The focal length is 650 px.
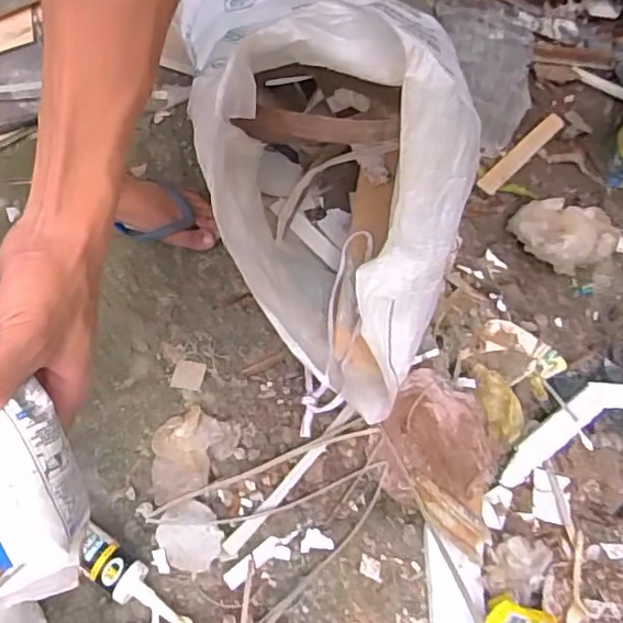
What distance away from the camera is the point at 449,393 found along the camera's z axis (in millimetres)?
915

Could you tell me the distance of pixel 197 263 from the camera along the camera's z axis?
992mm

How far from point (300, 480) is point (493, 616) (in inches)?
10.34

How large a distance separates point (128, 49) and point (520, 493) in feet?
2.880

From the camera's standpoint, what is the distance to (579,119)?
5.040 feet

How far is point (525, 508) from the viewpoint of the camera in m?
0.998

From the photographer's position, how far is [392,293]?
0.766 metres

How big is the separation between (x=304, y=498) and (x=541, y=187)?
2.741ft

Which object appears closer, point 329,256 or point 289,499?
point 289,499

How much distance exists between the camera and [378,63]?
58.1cm

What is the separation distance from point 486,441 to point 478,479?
52 mm

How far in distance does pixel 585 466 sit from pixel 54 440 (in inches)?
36.10

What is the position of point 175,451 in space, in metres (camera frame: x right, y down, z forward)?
(-0.184, 0.176, 0.830)

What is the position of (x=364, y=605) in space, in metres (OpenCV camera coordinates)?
(0.049, 0.341, 0.807)

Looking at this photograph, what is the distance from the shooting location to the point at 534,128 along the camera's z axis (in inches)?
54.56

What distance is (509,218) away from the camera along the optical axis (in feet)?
4.148

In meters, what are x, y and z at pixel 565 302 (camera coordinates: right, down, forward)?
(0.423, -0.023, 1.239)

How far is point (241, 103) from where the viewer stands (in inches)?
22.12

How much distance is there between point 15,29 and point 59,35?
42.55 inches
